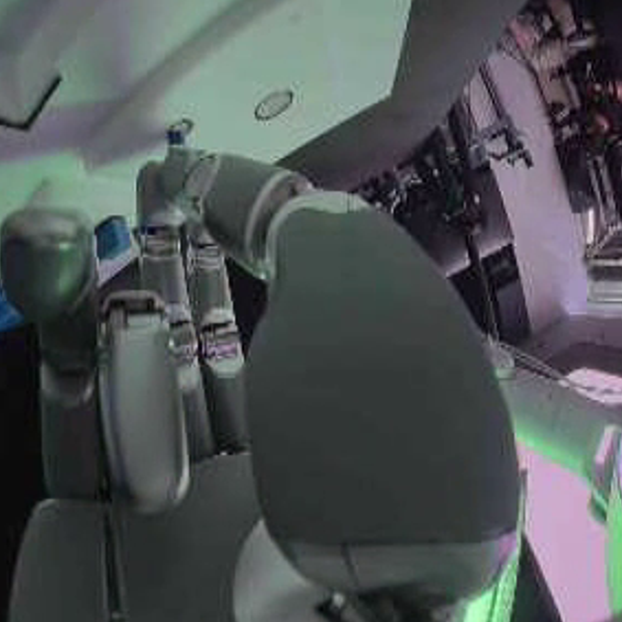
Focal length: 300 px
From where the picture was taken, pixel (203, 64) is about 8.6 cm away.
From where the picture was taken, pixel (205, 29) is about 7.4 cm away.
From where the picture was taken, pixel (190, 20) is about 6.8 cm away.
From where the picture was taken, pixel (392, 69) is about 17.7 cm away.
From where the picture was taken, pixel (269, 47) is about 9.8 cm away.
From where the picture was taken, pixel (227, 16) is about 7.4 cm away.
